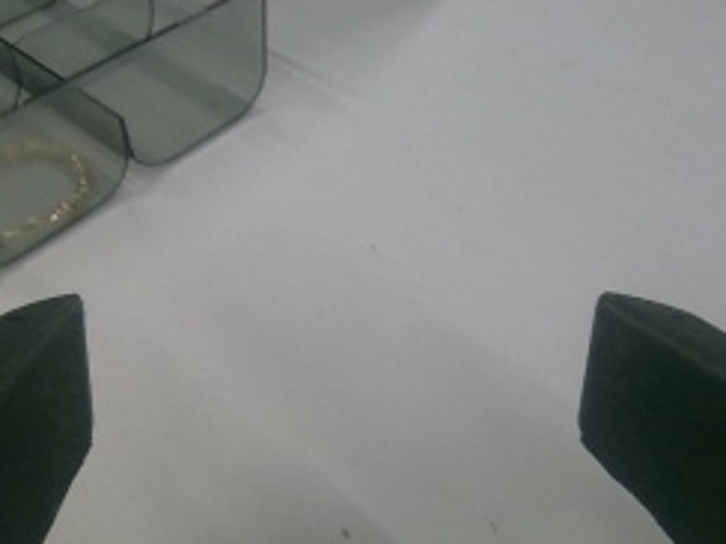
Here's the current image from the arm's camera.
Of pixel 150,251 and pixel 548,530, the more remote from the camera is pixel 150,251.
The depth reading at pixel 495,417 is 160 mm.
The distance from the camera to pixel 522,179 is 218 mm.
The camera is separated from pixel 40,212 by 174 mm.
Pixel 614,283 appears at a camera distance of 192 mm.
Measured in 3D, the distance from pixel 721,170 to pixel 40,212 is 215 mm.
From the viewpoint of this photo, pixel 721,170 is 229 mm away.
